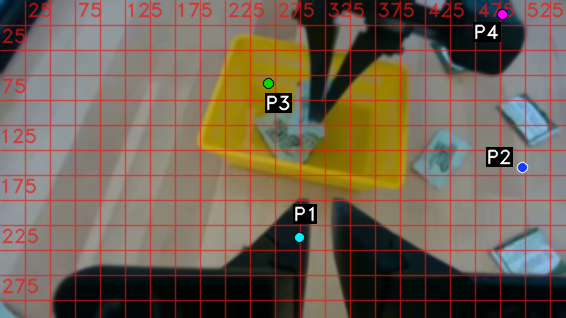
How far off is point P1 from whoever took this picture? ~0.073 meters
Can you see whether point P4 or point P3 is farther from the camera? Point P3
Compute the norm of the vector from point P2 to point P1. ~0.304 meters
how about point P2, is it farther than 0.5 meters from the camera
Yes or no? No
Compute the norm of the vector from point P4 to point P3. ~0.187 meters
